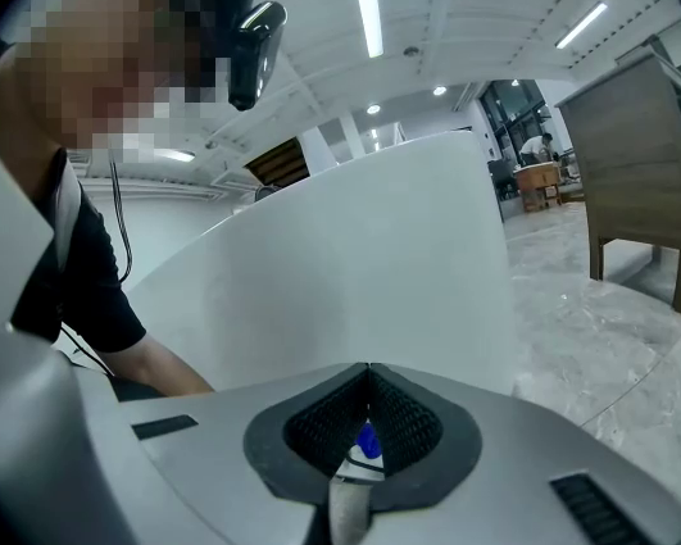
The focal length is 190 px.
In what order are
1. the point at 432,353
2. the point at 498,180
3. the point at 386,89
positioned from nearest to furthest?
the point at 432,353, the point at 386,89, the point at 498,180

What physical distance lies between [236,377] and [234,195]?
6.06 metres

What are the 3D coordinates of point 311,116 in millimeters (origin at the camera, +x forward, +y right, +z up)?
(2960, -615, 2808)

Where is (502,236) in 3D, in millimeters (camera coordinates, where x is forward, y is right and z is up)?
(267, 280, 63)

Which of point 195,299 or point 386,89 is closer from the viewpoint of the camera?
point 195,299

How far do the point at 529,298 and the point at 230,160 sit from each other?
500.9cm

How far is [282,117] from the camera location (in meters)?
2.93

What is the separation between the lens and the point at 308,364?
15.84 inches

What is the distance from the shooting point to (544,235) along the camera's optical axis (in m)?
1.15

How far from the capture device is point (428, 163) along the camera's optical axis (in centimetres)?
25.8

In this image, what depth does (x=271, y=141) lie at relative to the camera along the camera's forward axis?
3.27m

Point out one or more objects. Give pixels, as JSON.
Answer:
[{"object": "bottle", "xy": [366, 441]}]

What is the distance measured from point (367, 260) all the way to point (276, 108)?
12.362 feet

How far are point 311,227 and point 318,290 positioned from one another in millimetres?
111

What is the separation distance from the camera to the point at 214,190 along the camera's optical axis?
13.263 feet

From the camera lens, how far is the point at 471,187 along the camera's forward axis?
25.3 centimetres

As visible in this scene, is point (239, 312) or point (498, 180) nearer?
point (239, 312)

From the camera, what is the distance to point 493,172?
2902 mm
